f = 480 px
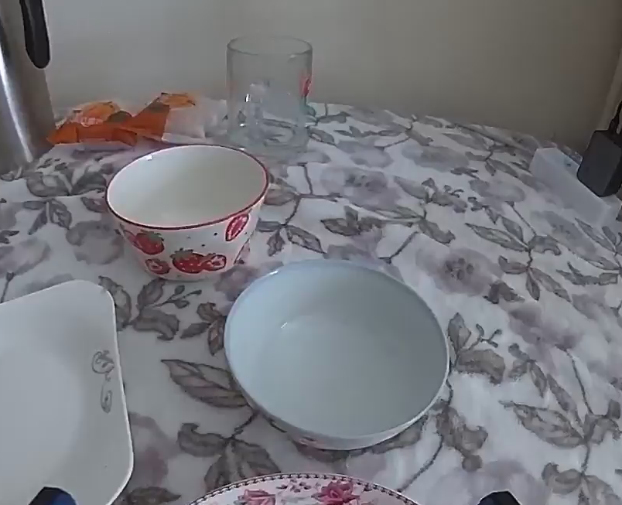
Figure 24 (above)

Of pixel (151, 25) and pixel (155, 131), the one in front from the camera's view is pixel (155, 131).
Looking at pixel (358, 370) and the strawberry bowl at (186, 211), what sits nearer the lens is pixel (358, 370).
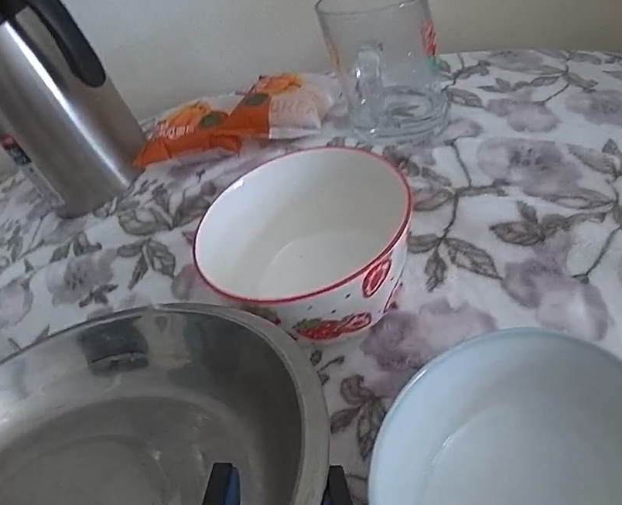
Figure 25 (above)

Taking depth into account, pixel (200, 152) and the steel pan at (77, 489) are 12.4 inches apart.
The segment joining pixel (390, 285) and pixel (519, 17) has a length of 15.7 inches.
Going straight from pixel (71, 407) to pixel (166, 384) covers 2.1 inches.
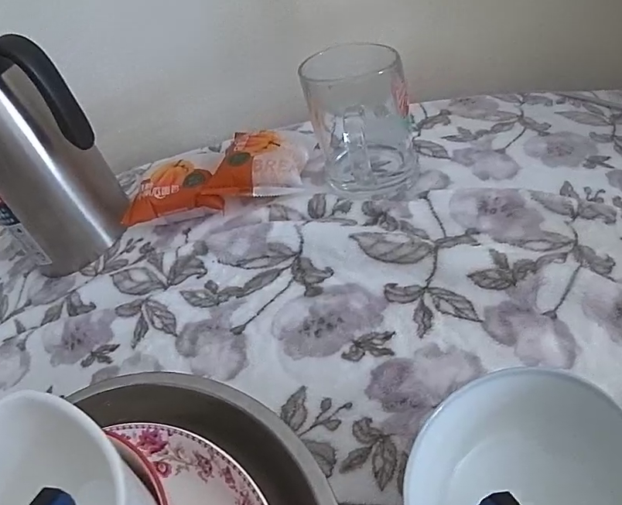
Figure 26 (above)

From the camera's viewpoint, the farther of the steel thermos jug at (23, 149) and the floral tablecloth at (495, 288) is the steel thermos jug.
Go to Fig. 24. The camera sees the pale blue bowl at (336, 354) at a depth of 10.6 inches.
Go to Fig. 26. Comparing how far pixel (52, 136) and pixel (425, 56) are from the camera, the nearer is pixel (52, 136).
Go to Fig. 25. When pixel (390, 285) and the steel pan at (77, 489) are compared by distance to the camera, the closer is the steel pan at (77, 489).
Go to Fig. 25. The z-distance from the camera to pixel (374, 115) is 13.7 inches.
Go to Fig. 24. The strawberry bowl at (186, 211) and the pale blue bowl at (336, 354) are 7.6 inches apart.
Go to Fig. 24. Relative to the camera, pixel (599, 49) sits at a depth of 22.1 inches.
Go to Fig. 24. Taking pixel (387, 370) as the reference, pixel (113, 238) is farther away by 4.1 inches.
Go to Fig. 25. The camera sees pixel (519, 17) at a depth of 17.3 inches.
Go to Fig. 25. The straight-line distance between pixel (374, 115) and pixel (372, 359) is 7.6 inches.
